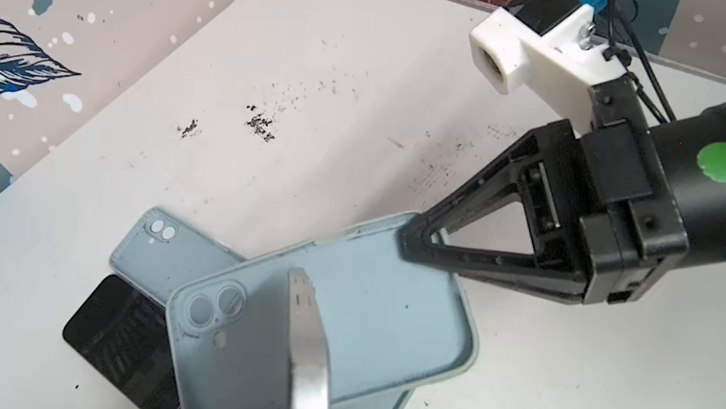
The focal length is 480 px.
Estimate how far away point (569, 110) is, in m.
0.237
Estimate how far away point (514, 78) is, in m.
0.246
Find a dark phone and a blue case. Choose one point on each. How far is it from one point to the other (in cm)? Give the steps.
Dark phone: pixel (114, 330), depth ≈ 43.9 cm
Blue case: pixel (393, 306), depth ≈ 22.7 cm
Gap across the image ≈ 22.5 cm
Depth gap = 43.9 − 22.7 = 21.2 cm
Total distance = √(gap across the image² + depth gap²) = √(22.5² + 21.2²) = 30.9 cm
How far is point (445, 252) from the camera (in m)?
0.224
